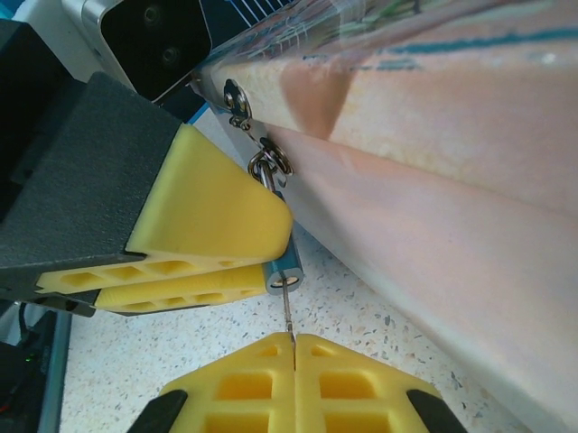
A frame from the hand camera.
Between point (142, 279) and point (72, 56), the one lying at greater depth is point (72, 56).
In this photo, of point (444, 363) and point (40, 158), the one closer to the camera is point (40, 158).
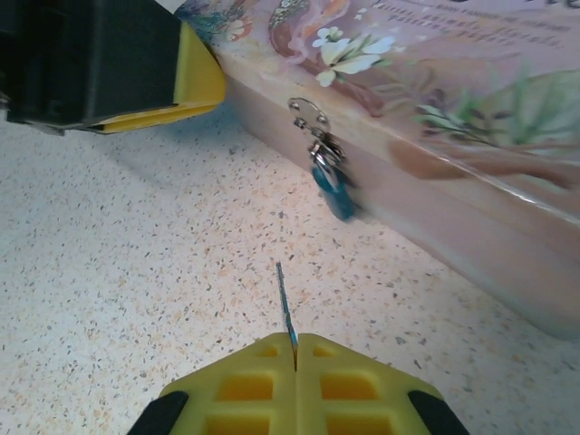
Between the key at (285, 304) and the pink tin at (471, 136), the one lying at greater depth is the key.
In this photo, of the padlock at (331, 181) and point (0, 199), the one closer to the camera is the padlock at (331, 181).
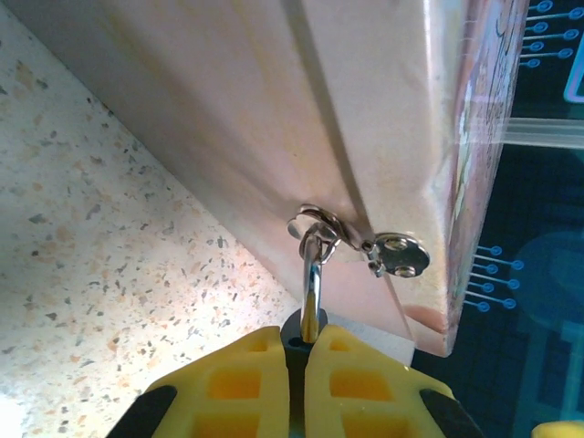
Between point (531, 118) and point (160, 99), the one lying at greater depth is point (531, 118).
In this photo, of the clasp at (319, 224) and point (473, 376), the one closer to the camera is the clasp at (319, 224).
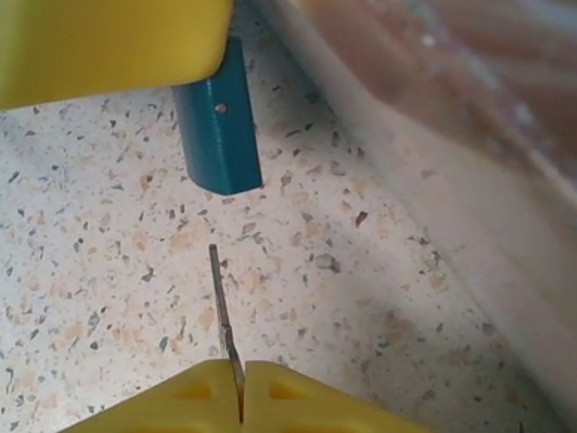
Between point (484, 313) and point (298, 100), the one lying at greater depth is point (298, 100).
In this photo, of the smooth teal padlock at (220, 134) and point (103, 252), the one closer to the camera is the smooth teal padlock at (220, 134).
